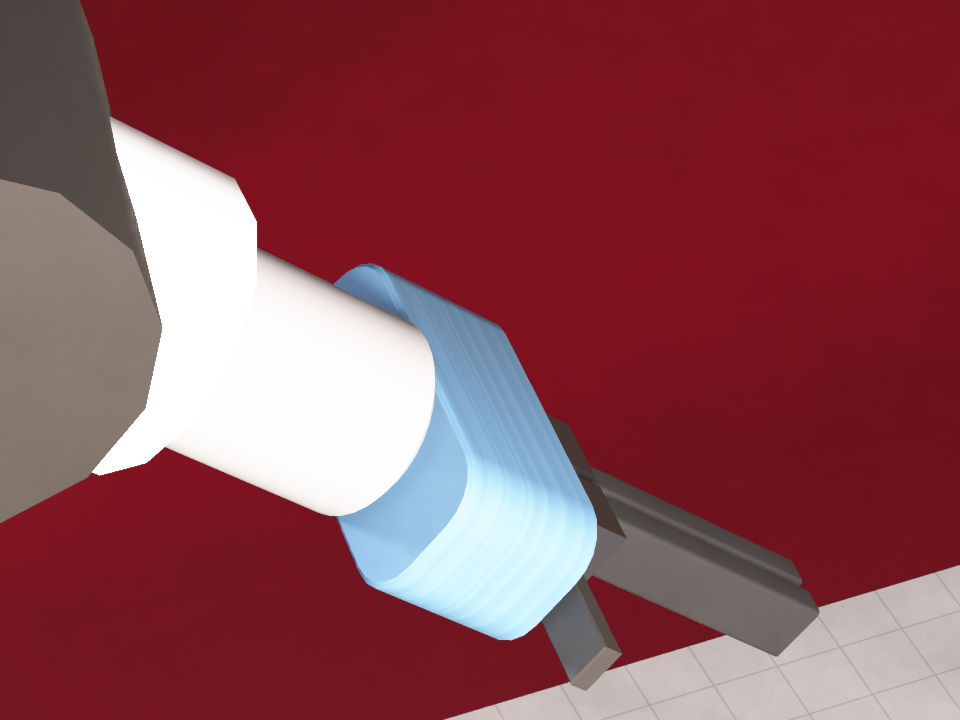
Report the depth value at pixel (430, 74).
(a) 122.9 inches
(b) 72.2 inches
(a) 122.9 inches
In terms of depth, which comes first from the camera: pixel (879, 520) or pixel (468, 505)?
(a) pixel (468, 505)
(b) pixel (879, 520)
(a) pixel (468, 505)
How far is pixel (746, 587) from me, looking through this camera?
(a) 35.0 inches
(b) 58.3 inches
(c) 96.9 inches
(a) 35.0 inches
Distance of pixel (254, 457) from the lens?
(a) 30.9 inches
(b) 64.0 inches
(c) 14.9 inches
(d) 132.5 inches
(a) 30.9 inches
